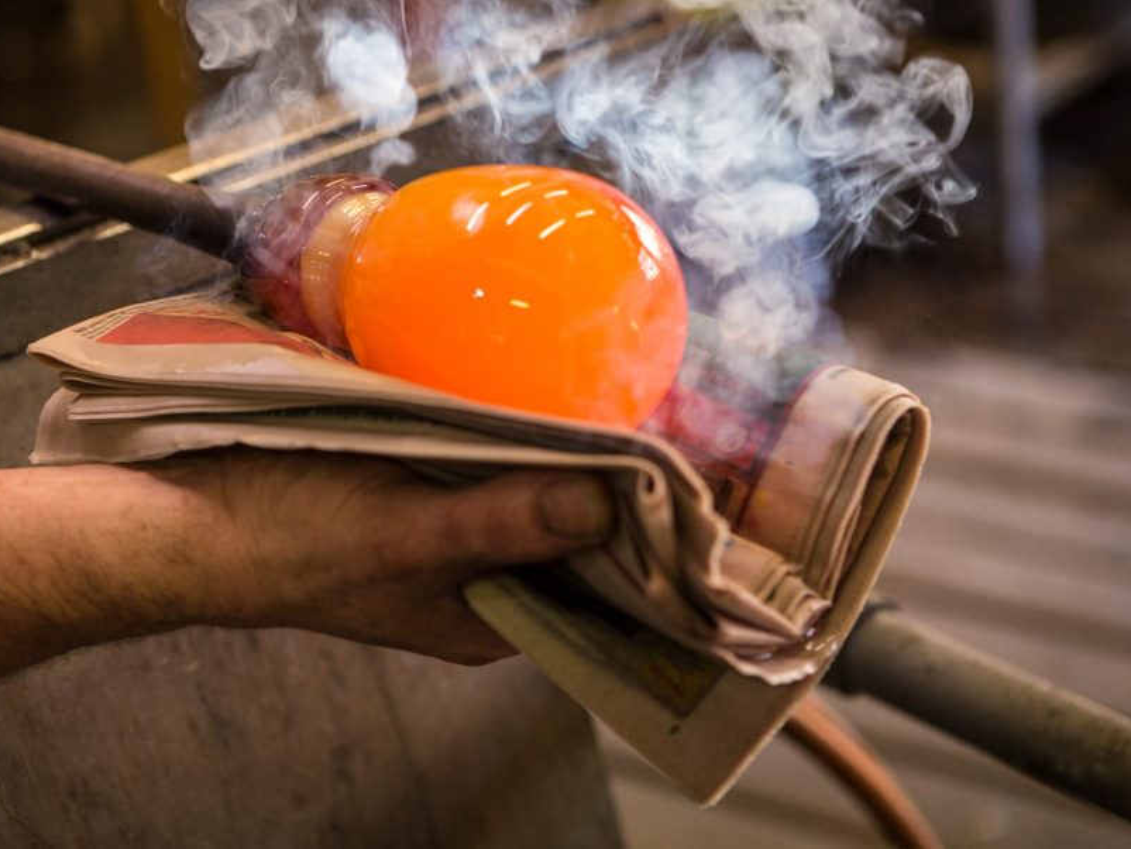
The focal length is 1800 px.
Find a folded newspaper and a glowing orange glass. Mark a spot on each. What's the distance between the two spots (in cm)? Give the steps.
Folded newspaper: at (592, 618), depth ≈ 54.5 cm
Glowing orange glass: at (485, 288), depth ≈ 55.7 cm
Difference across the image ≈ 10.6 cm
Depth difference = 55.7 - 54.5 = 1.2 cm
Total distance = √(difference across the image² + depth difference²) = √(10.6² + 1.2²) = 10.7 cm
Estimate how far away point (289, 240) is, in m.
0.63
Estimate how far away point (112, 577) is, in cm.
56.6
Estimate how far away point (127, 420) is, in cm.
58.7
